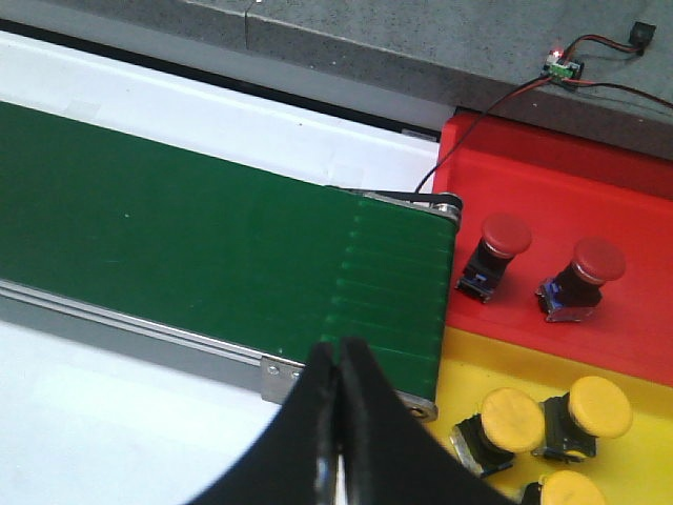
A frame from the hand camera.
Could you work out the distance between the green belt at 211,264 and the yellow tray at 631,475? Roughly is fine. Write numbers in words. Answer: Thirty-three centimetres.
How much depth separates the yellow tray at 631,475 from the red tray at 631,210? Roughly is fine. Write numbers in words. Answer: Fifteen centimetres.
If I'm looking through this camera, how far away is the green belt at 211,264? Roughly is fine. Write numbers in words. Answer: Thirty-five centimetres.
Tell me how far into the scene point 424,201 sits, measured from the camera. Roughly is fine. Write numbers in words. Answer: Forty-one centimetres.
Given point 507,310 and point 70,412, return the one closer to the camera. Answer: Point 70,412.
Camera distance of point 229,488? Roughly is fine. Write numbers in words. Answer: Six centimetres.
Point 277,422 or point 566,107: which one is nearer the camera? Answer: Point 277,422.
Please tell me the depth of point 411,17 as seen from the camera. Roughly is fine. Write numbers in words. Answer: Fifty-two centimetres.
